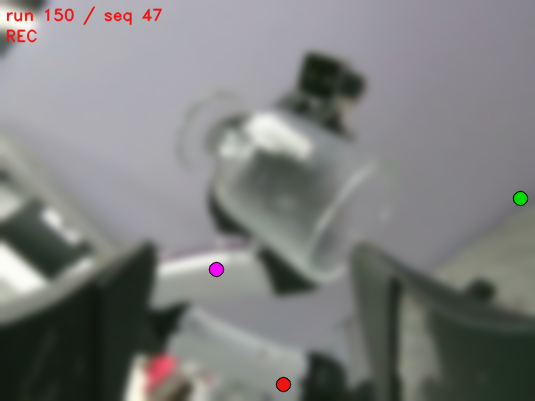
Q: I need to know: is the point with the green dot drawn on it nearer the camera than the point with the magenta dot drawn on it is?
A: No
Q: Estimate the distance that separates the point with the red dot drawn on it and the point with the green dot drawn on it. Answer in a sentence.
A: Measured in 3D, the distance from the point with the red dot drawn on it to the point with the green dot drawn on it is 552 millimeters.
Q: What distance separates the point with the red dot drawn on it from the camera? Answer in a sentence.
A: The picture puts the point with the red dot drawn on it at a depth of 505 millimeters.
